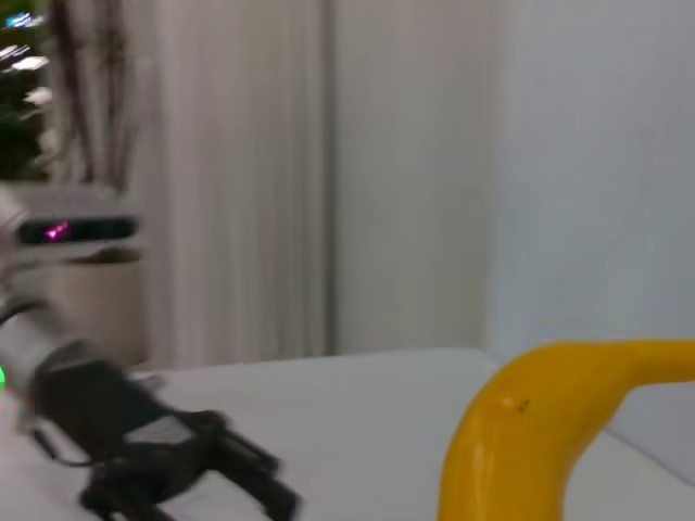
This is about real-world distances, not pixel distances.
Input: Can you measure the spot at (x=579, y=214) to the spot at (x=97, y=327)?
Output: 155.8 cm
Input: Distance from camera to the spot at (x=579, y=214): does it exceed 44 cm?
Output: yes
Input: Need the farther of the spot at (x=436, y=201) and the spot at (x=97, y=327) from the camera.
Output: the spot at (x=97, y=327)
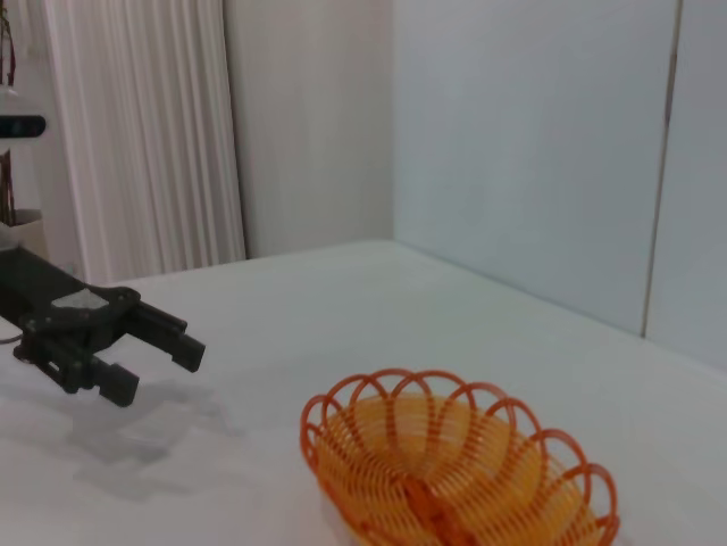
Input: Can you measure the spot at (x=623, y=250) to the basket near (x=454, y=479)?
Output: 28.7 cm
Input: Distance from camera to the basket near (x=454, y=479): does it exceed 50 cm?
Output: no
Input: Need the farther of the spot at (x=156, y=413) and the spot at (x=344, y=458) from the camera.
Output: the spot at (x=156, y=413)
